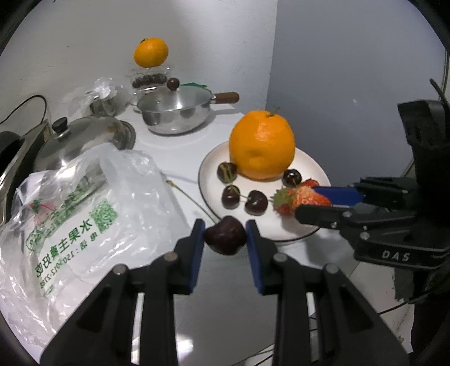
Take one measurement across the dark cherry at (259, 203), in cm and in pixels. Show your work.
Real size ≈ 2.5 cm
Endpoints: (247, 200), (267, 206)
Apparent size = √((267 − 247)² + (206 − 200)²) = 21 px
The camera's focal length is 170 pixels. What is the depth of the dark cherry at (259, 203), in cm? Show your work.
Distance = focal length × real size ÷ apparent size = 170 × 2.5 ÷ 21 = 20.2 cm
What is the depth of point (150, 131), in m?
0.356
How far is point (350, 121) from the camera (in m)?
0.306
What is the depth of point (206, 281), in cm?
15.7
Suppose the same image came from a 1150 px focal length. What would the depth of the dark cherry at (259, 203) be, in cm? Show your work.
Distance = focal length × real size ÷ apparent size = 1150 × 2.5 ÷ 21 = 136.9 cm
